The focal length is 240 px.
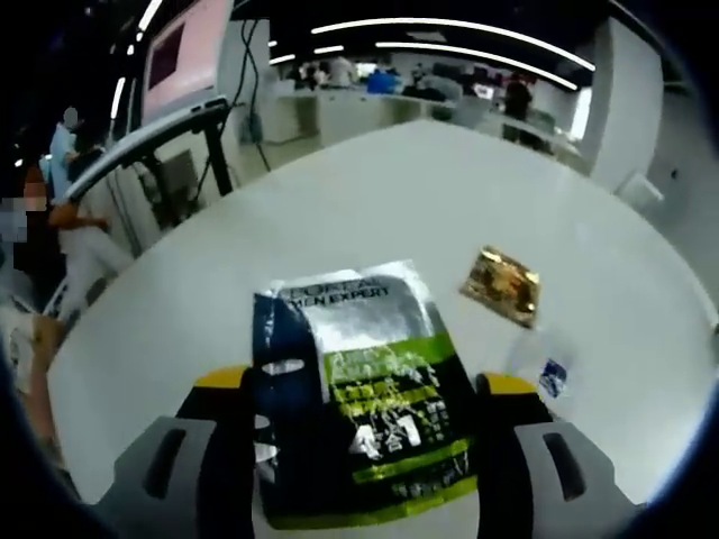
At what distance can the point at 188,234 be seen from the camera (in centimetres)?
21.7

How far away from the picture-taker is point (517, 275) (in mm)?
175

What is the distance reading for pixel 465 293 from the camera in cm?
16.4

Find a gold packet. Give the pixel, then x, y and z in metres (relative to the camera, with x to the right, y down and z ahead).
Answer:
(502, 284), at (0.110, 0.013, 0.168)

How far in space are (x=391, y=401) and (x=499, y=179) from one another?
393 millimetres

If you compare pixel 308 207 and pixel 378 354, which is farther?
pixel 308 207

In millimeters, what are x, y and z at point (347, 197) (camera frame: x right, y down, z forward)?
(-20, -82, 263)

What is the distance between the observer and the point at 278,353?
0.125 metres

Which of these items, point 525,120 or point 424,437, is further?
point 525,120

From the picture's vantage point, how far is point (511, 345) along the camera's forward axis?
0.131 meters

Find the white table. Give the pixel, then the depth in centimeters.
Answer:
[371,191], 27.4 centimeters

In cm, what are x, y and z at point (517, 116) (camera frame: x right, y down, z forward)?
(228.6, -229.2, 249.4)

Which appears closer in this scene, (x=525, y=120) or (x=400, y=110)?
(x=400, y=110)

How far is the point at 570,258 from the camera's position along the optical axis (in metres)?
0.199

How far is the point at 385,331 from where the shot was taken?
0.451 ft

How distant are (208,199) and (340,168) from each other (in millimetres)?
1570

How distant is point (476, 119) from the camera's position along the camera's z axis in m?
1.357

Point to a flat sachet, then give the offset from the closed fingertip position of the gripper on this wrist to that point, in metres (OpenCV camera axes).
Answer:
(357, 387), offset (-0.001, 0.009, -0.016)

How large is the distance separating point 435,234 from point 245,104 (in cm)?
373.2

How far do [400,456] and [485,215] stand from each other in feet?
0.838
